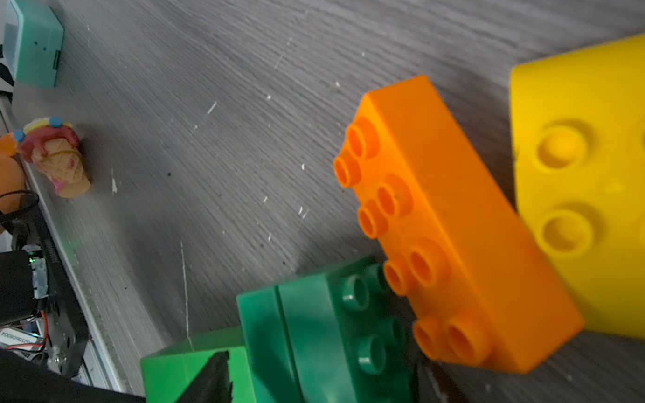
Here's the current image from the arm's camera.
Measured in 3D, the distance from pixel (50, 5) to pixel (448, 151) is 0.430 m.
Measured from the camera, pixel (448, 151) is 0.073 m away.
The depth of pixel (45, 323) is 0.305 m.
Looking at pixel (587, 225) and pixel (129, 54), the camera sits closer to pixel (587, 225).
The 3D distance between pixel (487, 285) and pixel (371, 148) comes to 0.038 m.
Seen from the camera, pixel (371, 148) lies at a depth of 0.077 m.
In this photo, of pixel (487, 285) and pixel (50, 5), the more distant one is pixel (50, 5).
